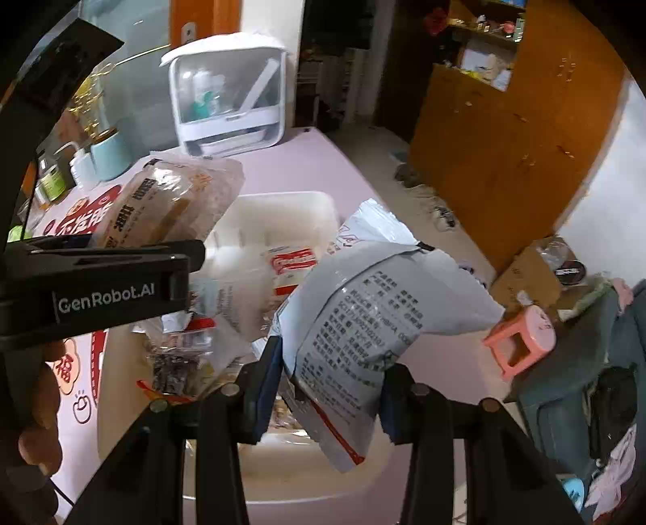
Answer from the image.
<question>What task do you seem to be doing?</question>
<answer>Handling packaged items at a tub</answer>
<question>What's the depth of pixel <482, 118> in this frame? [cm]</question>
<answer>112.5 cm</answer>
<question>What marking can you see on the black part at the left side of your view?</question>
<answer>It has the words "Generalist Robotics" printed in white letters.</answer>
<question>What is the depth value of the white bin seen at <283, 210>? [cm]</question>
<answer>31.5 cm</answer>
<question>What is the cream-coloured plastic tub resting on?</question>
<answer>A pale pink table surface</answer>
<question>Determine whether pixel <238, 322> is positioned farther from the camera than the white-grey snack bag seen at <363, 307>. (yes/no)</question>
<answer>yes</answer>
